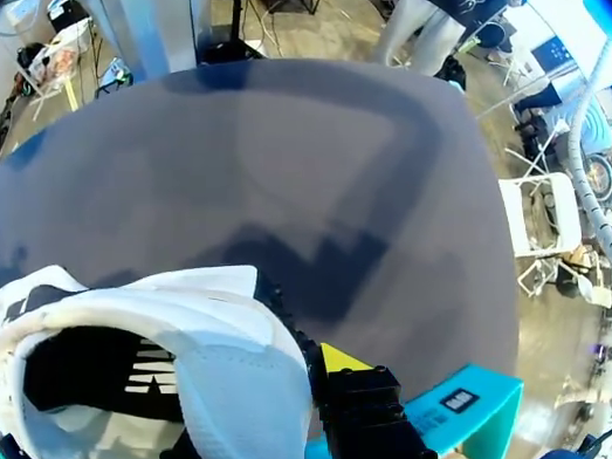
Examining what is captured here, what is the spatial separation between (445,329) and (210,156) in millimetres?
475

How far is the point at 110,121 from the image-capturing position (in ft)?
0.948

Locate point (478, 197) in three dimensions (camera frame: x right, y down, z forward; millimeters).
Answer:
(369, -77, 437)

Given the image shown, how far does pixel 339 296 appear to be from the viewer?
1.080 feet

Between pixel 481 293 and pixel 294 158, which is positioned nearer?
pixel 294 158

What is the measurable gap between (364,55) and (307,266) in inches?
70.36

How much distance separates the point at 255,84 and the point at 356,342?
433 millimetres

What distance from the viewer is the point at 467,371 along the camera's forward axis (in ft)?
1.130

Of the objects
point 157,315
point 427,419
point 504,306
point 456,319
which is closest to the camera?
point 157,315

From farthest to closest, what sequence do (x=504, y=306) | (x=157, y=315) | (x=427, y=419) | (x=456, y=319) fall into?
(x=504, y=306)
(x=456, y=319)
(x=427, y=419)
(x=157, y=315)

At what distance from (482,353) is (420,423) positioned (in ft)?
0.799

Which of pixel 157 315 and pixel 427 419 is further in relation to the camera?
pixel 427 419

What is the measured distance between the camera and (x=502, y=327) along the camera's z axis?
408 millimetres

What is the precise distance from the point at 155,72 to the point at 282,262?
2.395ft

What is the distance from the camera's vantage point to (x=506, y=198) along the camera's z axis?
3.147 ft

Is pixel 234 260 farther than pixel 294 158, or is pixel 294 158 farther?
pixel 294 158

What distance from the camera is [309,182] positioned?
13.66 inches

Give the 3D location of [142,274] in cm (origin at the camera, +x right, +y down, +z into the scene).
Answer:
(-21.7, 5.5, 27.2)

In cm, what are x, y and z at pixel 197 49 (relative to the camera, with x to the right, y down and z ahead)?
(-34.7, -60.2, 59.7)

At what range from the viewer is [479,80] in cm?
185.1

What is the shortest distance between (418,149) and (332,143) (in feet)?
0.564

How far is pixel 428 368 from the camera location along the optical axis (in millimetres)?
344

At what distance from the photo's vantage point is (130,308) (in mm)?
66
